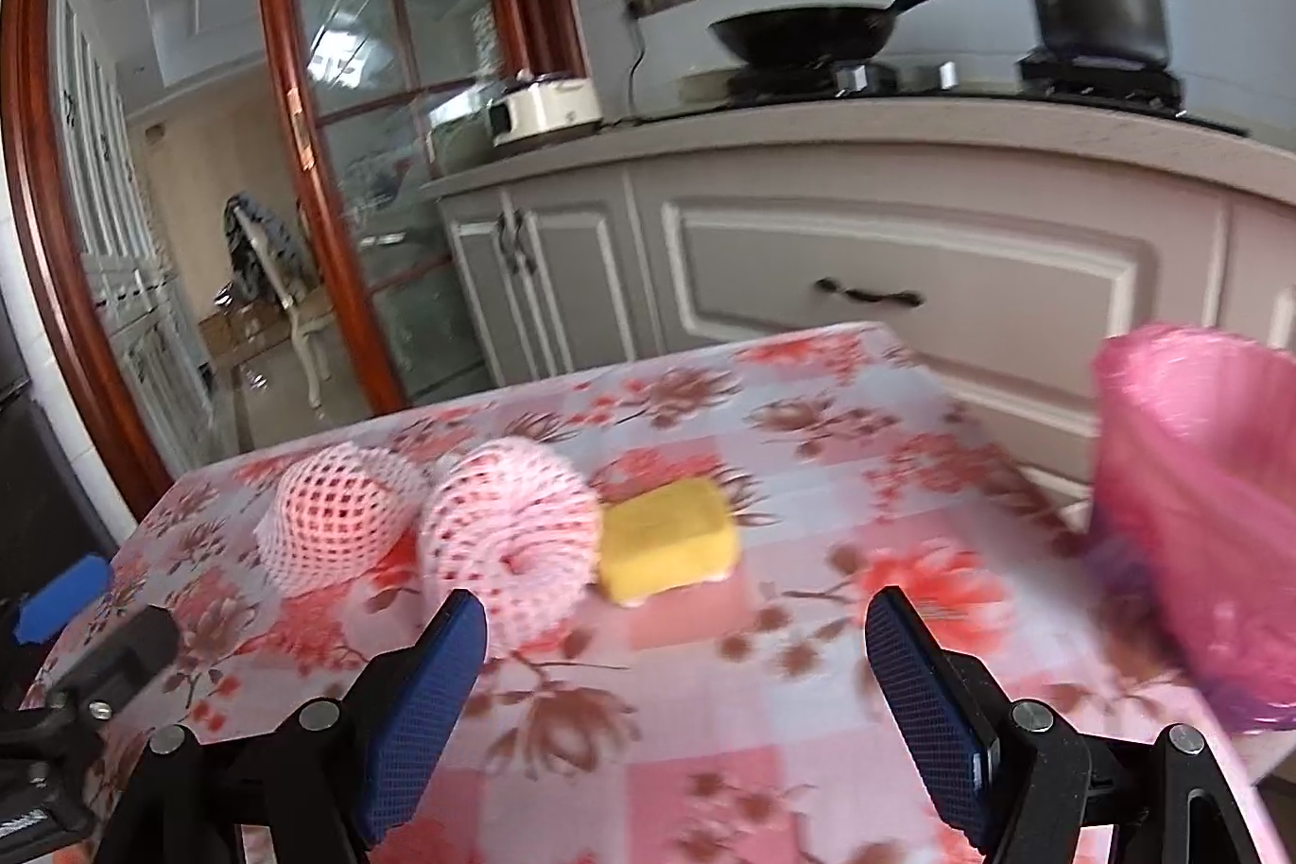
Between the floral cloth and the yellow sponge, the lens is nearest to the floral cloth.
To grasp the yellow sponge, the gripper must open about 2.5 in.
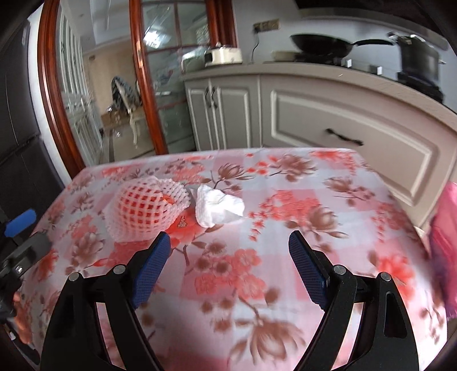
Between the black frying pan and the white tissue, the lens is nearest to the white tissue.
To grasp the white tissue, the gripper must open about 2.2 in.
